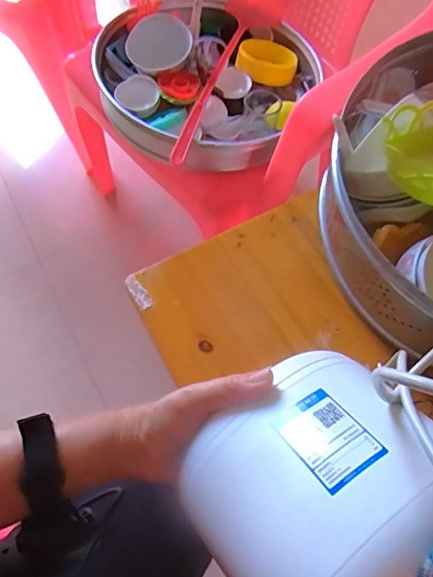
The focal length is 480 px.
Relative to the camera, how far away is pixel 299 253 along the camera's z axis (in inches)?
21.82

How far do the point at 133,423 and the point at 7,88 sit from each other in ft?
4.641

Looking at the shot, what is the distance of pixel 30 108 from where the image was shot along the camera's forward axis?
153.8 cm

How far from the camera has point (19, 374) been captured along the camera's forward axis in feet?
3.489

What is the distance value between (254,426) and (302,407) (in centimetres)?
3.5

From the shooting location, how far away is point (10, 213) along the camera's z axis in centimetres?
122.0

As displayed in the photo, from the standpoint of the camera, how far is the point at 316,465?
0.293 metres

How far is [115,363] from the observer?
1072 millimetres

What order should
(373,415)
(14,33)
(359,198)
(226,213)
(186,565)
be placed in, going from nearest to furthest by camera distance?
(373,415) → (186,565) → (359,198) → (226,213) → (14,33)

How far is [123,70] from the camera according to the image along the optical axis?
30.84 inches

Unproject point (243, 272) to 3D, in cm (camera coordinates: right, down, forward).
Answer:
(3.1, -1.8, 54.4)

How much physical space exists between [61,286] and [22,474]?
84.7cm

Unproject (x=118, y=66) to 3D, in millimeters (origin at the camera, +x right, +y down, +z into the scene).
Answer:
(-155, -352, 776)

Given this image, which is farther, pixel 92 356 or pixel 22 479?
pixel 92 356

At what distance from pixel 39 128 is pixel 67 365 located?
903 millimetres

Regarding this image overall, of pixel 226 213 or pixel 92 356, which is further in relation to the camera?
pixel 92 356

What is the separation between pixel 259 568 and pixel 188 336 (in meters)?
0.261

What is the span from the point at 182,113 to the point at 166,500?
1.752 feet

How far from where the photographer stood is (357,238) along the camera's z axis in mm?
436

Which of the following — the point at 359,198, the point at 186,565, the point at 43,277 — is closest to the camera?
the point at 186,565

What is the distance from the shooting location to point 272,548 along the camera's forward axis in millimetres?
277

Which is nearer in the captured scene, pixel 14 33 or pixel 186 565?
pixel 186 565

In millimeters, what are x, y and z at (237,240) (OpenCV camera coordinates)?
(25, -56, 559)
